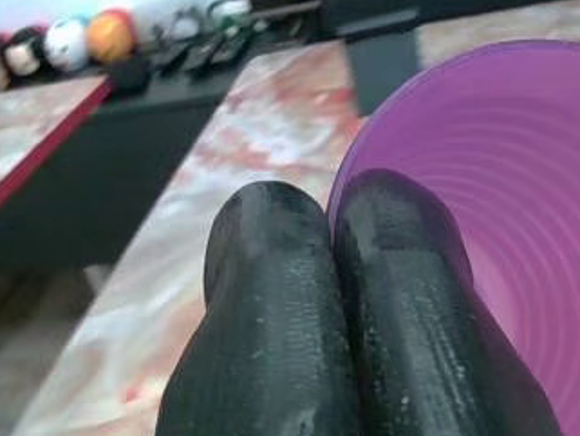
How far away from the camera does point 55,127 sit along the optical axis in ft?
2.82

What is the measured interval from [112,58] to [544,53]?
1603mm

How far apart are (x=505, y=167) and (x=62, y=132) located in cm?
80.4

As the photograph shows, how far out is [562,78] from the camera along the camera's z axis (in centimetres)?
11.7

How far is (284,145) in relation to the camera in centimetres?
65.4

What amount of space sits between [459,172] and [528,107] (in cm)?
2.1

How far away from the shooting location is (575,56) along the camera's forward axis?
11.3cm

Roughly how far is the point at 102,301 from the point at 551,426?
1.531ft

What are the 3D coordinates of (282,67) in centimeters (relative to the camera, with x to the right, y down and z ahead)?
(-1.0, -17.6, 84.4)

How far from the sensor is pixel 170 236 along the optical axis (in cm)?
56.3

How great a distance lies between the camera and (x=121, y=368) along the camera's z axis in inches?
17.28

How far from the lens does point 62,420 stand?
0.41 meters

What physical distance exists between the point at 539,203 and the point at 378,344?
8.3 cm

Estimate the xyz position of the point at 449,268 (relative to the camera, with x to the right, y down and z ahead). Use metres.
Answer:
(0.016, 0.005, 0.075)

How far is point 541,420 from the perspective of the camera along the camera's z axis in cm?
6.5

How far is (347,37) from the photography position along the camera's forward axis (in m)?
0.65

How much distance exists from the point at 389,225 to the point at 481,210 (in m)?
0.07

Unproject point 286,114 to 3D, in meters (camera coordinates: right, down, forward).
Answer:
(-0.005, -0.103, 0.717)
